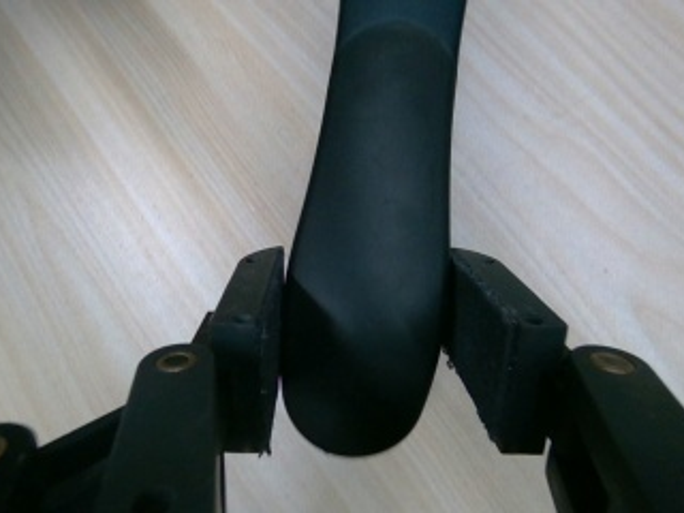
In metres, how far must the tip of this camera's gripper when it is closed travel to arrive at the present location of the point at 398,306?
0.02

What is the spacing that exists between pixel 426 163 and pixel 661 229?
0.14m

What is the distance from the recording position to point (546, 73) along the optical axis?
197 millimetres

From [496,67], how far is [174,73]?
14.1 cm

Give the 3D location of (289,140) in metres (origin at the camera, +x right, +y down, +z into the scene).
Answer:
(-0.023, -0.050, 0.198)

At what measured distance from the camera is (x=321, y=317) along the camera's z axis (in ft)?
0.30

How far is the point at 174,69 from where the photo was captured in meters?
0.21

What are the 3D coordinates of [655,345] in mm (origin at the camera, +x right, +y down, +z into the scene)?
(118, 34, 179)

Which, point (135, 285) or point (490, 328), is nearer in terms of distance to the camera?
point (490, 328)

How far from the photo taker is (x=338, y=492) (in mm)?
176

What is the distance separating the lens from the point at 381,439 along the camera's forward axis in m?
0.09

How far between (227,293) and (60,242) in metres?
0.15

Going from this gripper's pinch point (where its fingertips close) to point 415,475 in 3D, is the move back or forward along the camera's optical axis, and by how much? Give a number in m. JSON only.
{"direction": "forward", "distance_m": 0.063}

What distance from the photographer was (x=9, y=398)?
0.616ft

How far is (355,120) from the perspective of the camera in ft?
0.31

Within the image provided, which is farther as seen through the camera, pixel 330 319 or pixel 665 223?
pixel 665 223

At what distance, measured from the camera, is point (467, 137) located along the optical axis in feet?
0.64

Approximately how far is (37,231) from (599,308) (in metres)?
0.23

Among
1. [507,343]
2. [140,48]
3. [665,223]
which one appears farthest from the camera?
[140,48]

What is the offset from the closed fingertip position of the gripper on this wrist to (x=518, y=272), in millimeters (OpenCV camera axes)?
(65, 0, 73)

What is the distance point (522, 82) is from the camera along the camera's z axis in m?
0.20

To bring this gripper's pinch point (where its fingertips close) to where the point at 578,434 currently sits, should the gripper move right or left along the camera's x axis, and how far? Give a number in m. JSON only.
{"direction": "right", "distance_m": 0.029}

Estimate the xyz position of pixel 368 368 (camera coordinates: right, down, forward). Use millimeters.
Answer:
(5, 21, 89)

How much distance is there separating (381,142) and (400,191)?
0.034 ft

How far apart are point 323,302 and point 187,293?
117mm

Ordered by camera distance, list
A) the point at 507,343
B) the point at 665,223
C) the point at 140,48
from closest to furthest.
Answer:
the point at 507,343, the point at 665,223, the point at 140,48
